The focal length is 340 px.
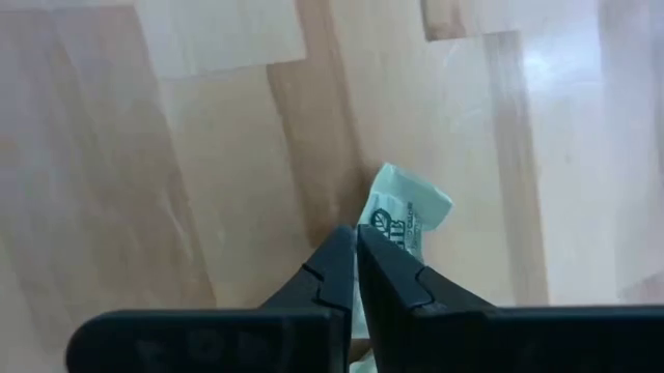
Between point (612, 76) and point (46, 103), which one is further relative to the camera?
point (612, 76)

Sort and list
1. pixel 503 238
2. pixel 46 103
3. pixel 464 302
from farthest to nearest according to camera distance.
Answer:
1. pixel 503 238
2. pixel 46 103
3. pixel 464 302

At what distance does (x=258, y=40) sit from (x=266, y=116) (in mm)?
22

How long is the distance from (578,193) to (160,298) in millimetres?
168

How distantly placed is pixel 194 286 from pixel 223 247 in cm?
1.4

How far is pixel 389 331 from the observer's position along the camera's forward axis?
0.07m

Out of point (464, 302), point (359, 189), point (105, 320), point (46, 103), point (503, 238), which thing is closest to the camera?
point (105, 320)

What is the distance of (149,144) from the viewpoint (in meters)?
0.09

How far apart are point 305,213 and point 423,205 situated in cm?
4.2

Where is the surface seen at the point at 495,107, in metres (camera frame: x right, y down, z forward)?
(0.063, -0.030, 0.128)

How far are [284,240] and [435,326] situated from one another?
0.06m

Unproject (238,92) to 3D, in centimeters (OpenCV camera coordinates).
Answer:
(-2.6, -2.7, 9.8)

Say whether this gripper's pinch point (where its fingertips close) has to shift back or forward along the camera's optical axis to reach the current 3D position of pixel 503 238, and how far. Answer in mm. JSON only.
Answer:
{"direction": "forward", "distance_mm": 26}

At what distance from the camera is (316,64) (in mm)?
104

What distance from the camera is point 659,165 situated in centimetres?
16.3

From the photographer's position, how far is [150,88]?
0.09 meters

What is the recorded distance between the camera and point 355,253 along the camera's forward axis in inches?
3.49

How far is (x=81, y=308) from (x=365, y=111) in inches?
3.91

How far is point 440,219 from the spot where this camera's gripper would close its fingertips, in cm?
3.2

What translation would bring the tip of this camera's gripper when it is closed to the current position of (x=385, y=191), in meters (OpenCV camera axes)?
(0.008, -0.016, 0.006)

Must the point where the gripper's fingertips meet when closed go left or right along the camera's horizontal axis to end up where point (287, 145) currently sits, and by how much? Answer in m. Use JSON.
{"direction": "left", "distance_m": 0.023}

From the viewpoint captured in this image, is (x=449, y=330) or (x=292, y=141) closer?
(x=449, y=330)

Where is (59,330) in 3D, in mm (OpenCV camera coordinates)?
(-71, 38, 88)

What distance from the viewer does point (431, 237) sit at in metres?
0.12

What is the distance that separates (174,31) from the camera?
0.09 m

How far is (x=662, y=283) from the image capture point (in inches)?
6.73

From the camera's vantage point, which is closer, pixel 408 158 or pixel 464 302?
pixel 464 302
